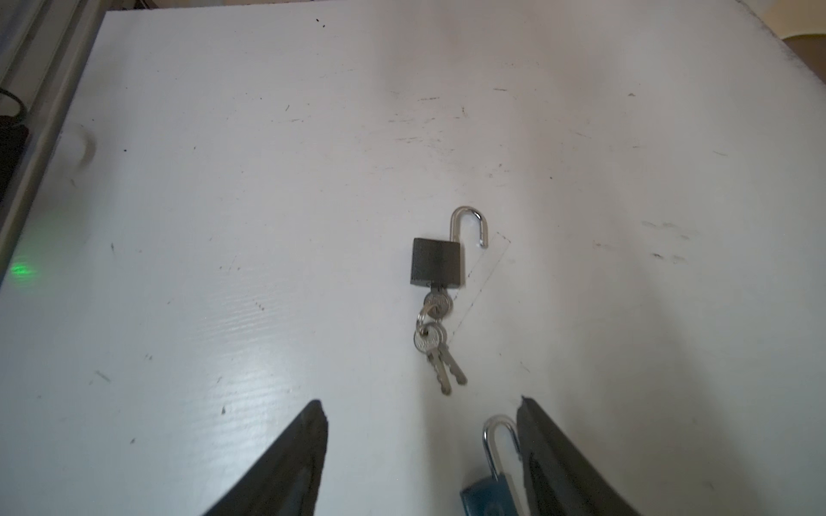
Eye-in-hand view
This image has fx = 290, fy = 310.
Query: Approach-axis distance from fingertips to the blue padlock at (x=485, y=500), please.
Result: 12 millimeters
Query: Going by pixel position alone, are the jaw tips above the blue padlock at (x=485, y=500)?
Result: Yes
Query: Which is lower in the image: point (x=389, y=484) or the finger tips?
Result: Point (x=389, y=484)
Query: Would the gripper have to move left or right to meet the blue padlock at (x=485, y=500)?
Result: Right
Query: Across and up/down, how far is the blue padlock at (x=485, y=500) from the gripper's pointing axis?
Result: 31 millimeters right; 77 millimeters down
